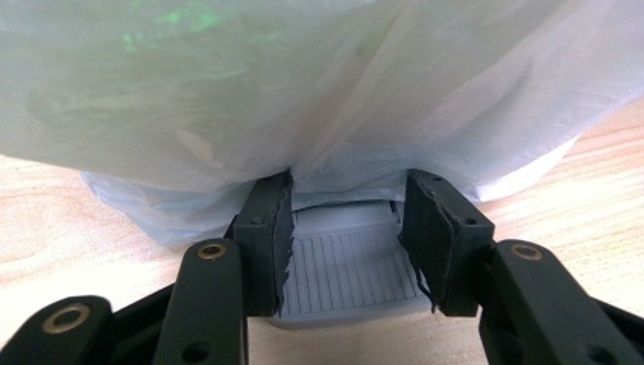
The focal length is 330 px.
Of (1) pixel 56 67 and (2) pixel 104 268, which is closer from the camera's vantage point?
(1) pixel 56 67

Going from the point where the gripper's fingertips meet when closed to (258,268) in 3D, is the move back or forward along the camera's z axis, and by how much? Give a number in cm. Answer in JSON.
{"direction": "back", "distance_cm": 3.9}

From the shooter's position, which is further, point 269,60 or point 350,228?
point 350,228

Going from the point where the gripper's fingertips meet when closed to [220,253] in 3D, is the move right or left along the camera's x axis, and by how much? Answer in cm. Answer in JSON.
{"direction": "left", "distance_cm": 3.1}

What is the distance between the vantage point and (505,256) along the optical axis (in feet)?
0.221

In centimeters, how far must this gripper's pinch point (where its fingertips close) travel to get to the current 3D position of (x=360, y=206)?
0.8

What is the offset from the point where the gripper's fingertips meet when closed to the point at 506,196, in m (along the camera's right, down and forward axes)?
(0.062, -0.002, 0.013)

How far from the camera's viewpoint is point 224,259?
2.63 inches

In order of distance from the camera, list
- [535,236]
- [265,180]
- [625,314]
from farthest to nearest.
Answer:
[535,236], [265,180], [625,314]

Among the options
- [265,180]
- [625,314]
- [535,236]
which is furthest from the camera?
[535,236]

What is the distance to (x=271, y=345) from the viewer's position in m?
0.103

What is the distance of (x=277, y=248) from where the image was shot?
79mm

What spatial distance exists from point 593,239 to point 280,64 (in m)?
0.136

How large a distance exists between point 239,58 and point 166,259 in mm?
68

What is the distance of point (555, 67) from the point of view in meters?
0.075

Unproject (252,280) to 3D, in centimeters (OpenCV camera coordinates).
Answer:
(-1.6, 2.2, 7.6)

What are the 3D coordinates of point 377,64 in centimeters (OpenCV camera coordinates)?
(1.2, -2.5, 7.0)

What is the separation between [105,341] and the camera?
2.15 inches

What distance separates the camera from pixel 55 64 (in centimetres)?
6.0

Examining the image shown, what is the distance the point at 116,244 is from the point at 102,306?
7.4 cm

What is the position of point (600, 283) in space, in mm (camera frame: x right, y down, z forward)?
(99, 36, 116)

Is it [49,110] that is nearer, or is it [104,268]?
[49,110]

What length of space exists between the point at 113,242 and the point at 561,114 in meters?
0.149

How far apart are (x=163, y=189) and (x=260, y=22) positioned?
56 mm

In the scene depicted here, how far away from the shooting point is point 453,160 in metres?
0.100

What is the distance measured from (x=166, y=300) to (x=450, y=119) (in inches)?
3.16

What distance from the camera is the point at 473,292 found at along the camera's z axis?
7.8cm
